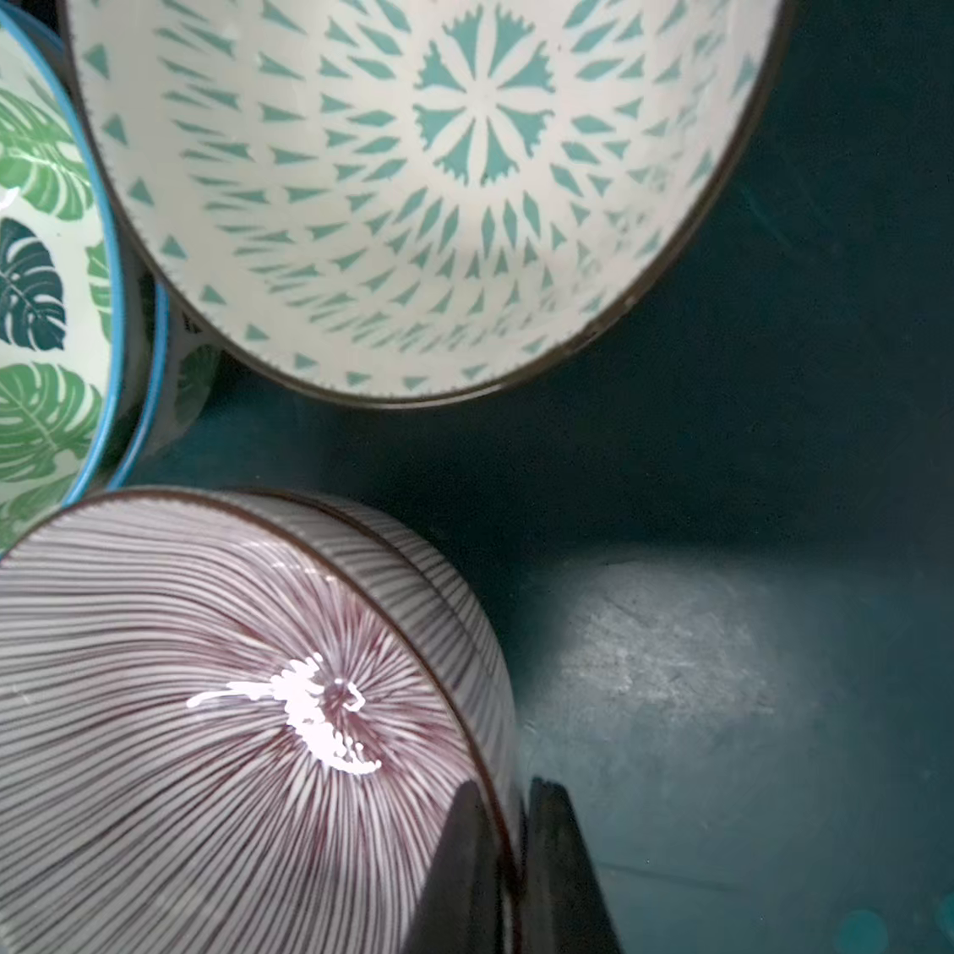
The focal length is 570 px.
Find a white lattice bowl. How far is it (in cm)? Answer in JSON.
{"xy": [410, 188], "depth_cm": 13.5}
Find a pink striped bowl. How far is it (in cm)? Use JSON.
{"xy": [230, 702], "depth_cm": 13.4}
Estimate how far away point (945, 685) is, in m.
0.148
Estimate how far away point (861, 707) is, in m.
0.154
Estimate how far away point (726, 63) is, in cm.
9.4
